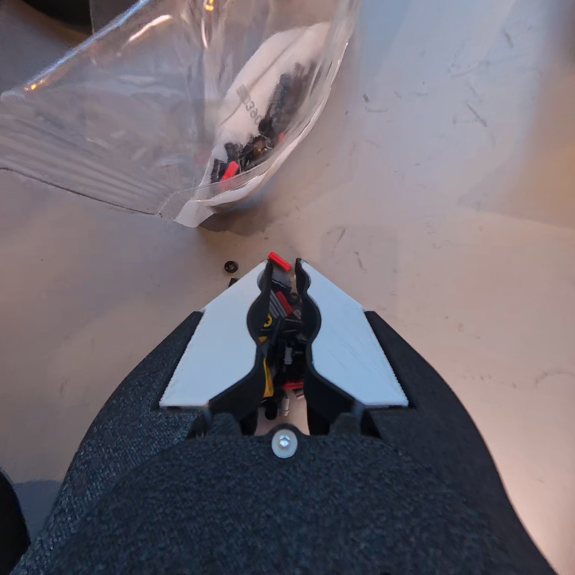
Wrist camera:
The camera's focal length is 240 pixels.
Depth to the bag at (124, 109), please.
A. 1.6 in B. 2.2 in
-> B
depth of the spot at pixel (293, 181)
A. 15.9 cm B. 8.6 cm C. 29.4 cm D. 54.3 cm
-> A
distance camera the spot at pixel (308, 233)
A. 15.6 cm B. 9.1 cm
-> A
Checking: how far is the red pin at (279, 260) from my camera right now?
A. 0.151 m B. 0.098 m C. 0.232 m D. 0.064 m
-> A
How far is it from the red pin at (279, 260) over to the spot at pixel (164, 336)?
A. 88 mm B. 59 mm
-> A
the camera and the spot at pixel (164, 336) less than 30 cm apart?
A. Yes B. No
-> A
